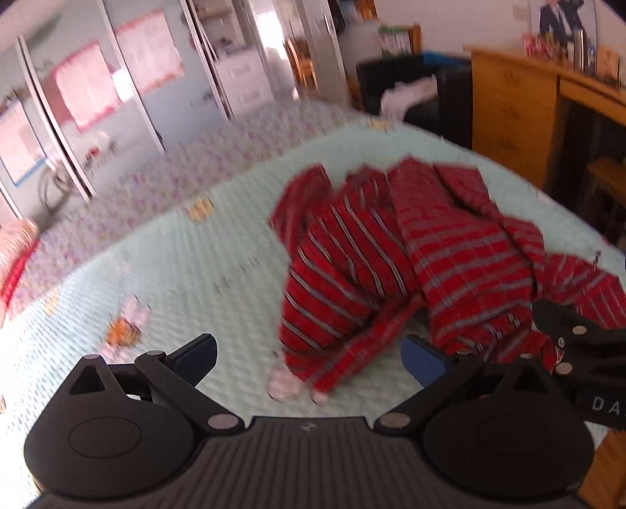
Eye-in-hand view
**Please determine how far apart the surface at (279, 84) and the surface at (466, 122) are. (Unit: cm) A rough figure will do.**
150 centimeters

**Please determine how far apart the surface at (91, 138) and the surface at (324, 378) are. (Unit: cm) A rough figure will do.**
226 centimeters

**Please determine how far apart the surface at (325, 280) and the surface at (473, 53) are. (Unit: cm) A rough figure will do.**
124 centimeters

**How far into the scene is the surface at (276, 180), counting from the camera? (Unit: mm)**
675 millimeters

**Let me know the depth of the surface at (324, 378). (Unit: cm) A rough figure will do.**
32 centimeters

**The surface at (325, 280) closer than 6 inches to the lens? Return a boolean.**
False

